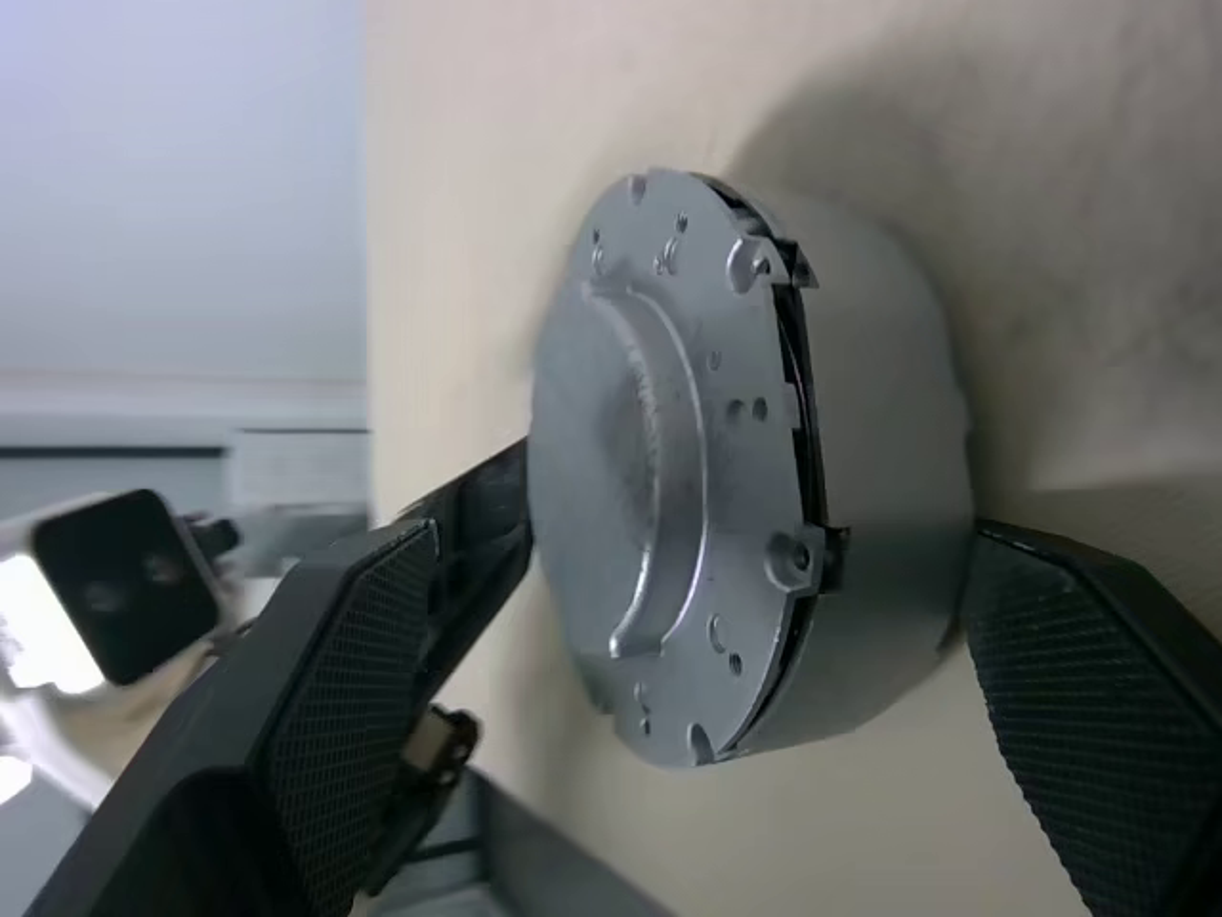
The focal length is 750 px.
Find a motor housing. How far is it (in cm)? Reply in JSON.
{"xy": [867, 478], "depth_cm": 8.0}
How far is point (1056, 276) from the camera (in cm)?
9.6
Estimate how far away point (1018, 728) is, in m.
0.08
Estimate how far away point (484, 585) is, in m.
0.16
